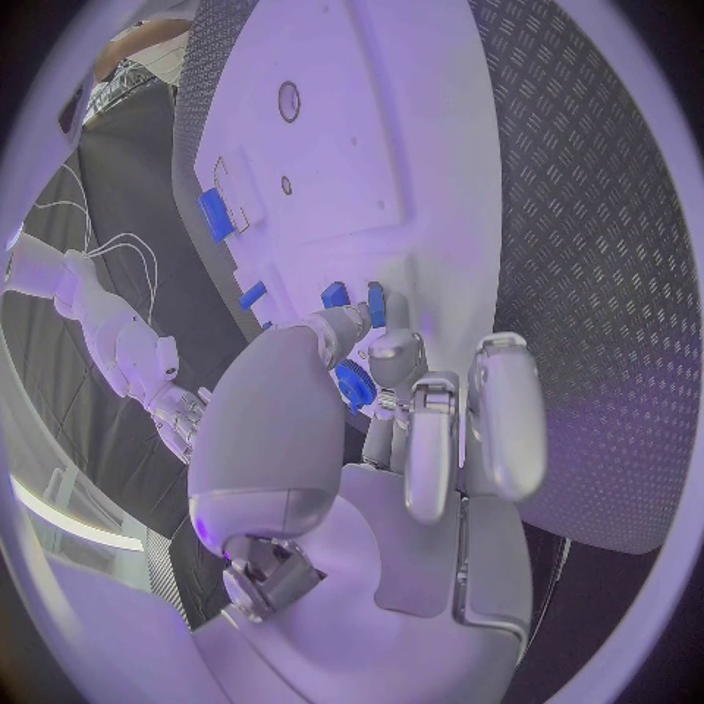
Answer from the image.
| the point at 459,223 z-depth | 8.3 centimetres |
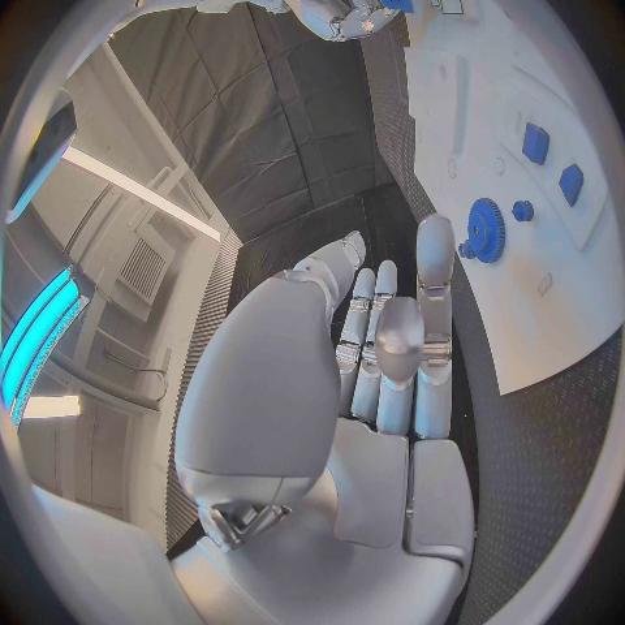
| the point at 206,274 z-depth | 150.8 centimetres |
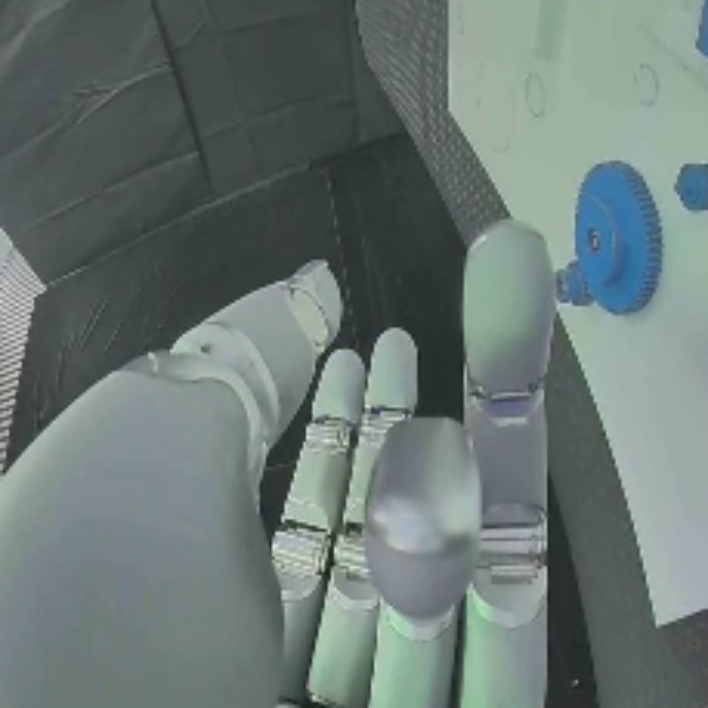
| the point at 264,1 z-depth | 98.7 centimetres |
